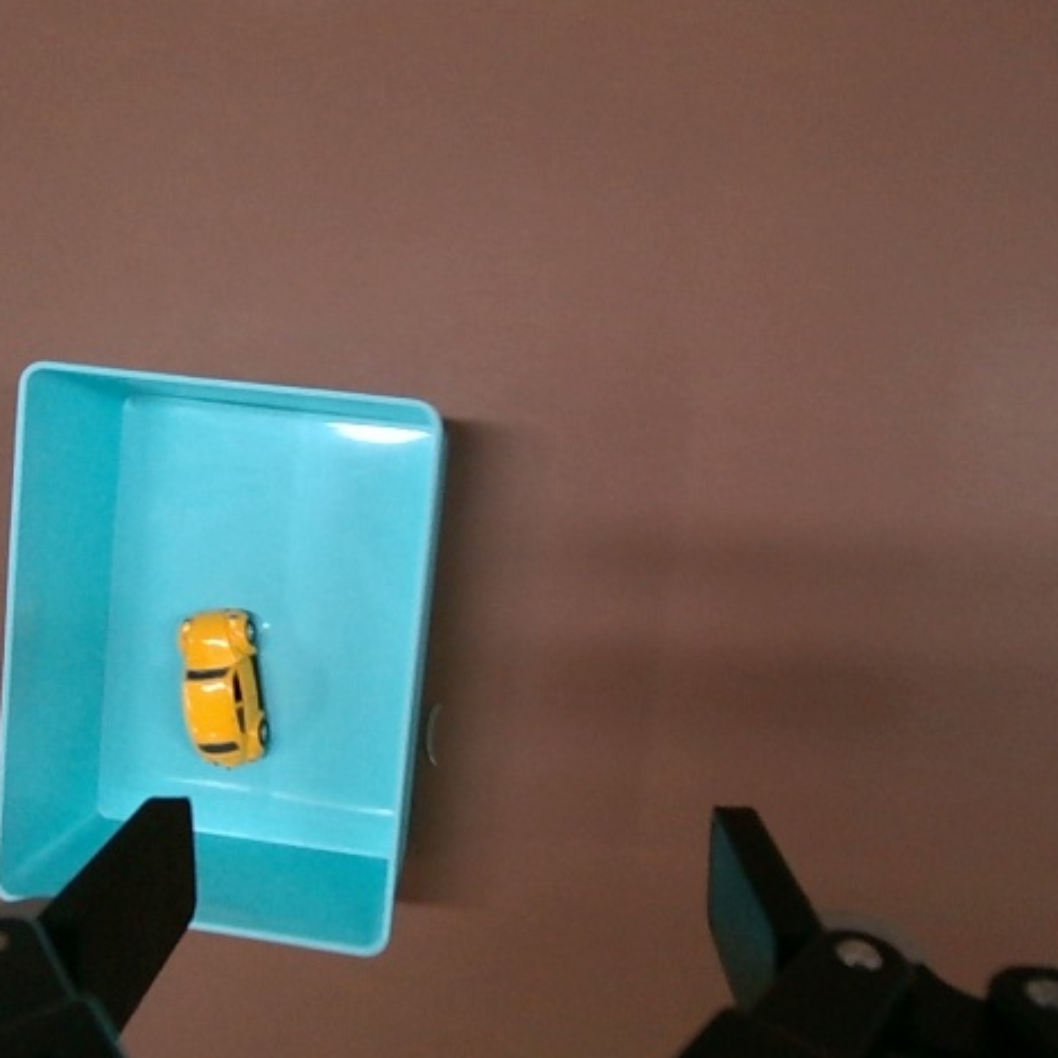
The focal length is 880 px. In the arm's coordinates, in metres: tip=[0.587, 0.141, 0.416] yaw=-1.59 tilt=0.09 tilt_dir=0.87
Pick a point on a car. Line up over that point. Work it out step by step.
Car: pixel (220, 686)
Spot straight below the gripper: (538, 597)
Error right in the picture: about -0.207 m
Error up in the picture: about -0.052 m
Picture right, in the arm's axes = (cos(yaw), sin(yaw)) = (cos(-1.59), sin(-1.59)) = (-0.019, -1.000)
Picture up, in the arm's axes = (-sin(yaw), cos(yaw)) = (1.000, -0.019)
Move = error right * picture right + error up * picture up = -0.207 * (-0.019, -1.000) + (-0.052) * (1.000, -0.019) = (-0.048, 0.208) m
New position = tip + move = (0.587, 0.141) + (-0.048, 0.208) = (0.539, 0.349) m
Distance to move = sqrt((-0.048)^2 + 0.208^2) = 0.213 m
Lined up already (within 0.02 m)? 0.213 >= 0.02, so no
